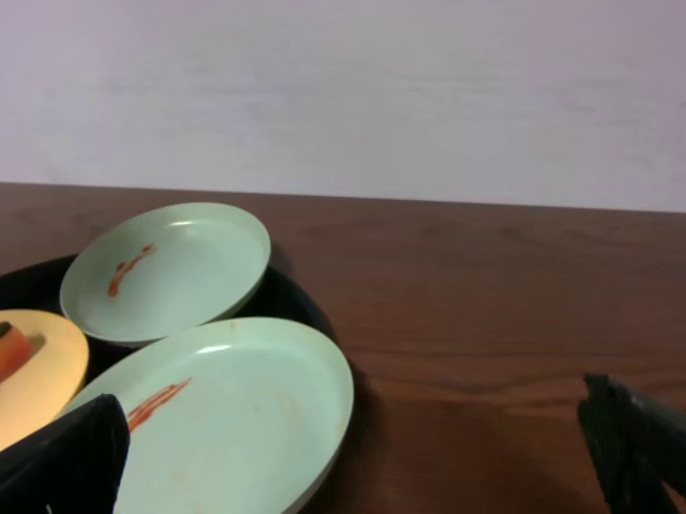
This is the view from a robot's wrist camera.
From the look of it, the point at (x=193, y=92) is 59 cm from the camera.
From the look of it, the point at (x=253, y=304) is 40 cm from the camera.
From the look of it, the point at (x=589, y=79) is 51 cm from the camera.
